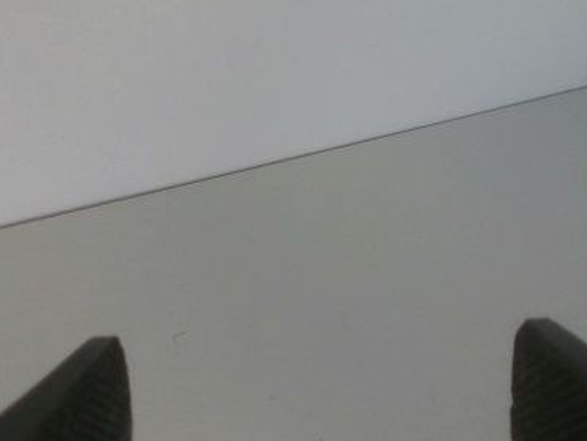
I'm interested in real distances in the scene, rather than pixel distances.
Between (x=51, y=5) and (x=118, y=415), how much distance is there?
426mm

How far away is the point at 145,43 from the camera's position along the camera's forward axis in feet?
1.715

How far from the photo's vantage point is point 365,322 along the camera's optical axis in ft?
1.613

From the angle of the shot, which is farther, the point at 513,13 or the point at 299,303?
the point at 513,13

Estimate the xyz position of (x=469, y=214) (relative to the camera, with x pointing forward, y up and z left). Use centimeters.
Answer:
(57.4, 0.4, -14.2)

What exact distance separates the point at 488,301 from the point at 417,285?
0.050 meters

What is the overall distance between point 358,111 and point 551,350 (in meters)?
0.552

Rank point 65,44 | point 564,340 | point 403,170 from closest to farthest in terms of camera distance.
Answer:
1. point 564,340
2. point 65,44
3. point 403,170

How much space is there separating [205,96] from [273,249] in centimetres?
13.6

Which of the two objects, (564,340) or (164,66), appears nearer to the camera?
(564,340)

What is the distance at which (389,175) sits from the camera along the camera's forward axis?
0.616m

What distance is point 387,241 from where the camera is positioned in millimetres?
549

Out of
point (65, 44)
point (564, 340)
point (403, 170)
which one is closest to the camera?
point (564, 340)

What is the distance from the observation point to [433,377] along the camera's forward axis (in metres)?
0.459

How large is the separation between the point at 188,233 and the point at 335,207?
12.2 centimetres

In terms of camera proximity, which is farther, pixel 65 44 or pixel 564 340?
pixel 65 44

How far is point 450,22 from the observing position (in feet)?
2.007

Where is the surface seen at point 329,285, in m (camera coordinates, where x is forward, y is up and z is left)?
(0.516, -0.047, -0.026)

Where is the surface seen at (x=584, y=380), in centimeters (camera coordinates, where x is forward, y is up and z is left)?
(9.5, -2.1, -3.9)

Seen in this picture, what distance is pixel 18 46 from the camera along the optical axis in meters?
0.491

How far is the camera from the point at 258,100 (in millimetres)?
591

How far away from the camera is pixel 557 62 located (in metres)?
0.698

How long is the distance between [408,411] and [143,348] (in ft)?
0.582
